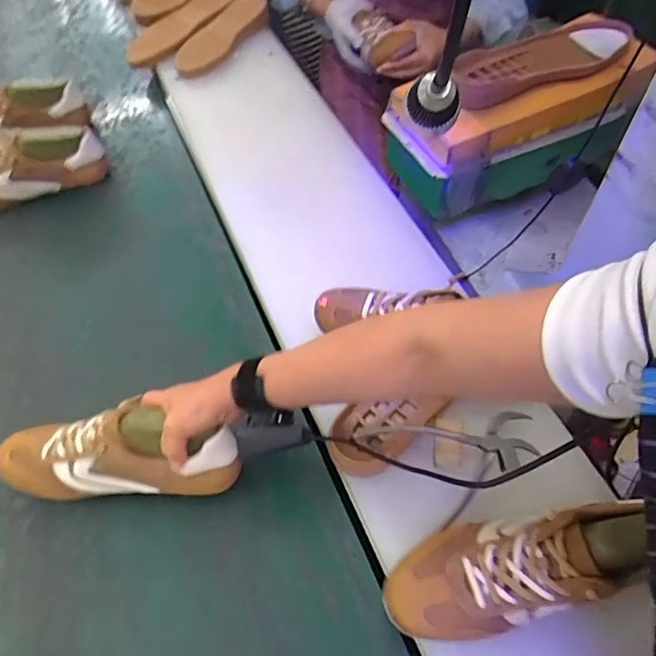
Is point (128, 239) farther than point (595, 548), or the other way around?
point (128, 239)

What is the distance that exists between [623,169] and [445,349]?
31.1 cm

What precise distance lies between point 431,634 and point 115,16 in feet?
4.344

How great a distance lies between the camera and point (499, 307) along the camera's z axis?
0.393 meters

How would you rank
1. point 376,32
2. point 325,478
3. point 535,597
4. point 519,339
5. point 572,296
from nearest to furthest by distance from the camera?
point 572,296 < point 519,339 < point 535,597 < point 325,478 < point 376,32

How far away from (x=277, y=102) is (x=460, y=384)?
0.666 metres

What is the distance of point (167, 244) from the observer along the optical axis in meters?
0.831

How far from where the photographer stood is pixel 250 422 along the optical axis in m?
0.516

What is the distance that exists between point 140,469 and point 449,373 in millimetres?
339

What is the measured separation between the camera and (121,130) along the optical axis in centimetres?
107.6

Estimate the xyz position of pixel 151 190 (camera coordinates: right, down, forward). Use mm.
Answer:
(-296, -230, 892)

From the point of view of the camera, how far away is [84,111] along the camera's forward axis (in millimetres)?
1058

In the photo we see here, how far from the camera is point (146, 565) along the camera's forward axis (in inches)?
22.44

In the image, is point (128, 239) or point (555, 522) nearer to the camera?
point (555, 522)

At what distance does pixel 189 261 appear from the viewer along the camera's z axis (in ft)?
2.647

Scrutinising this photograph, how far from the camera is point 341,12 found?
1.127 meters

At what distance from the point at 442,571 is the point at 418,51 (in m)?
0.853

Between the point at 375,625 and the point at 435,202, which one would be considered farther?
the point at 435,202

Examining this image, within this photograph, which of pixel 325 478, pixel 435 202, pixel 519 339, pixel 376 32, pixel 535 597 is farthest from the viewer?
pixel 376 32

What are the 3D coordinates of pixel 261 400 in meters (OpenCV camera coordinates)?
(-0.063, 0.069, 0.500)

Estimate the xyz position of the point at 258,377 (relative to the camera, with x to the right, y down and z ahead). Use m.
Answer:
(-0.065, 0.047, 0.495)

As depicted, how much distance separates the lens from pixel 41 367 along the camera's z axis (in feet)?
2.421

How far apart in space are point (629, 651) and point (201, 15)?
1348 millimetres
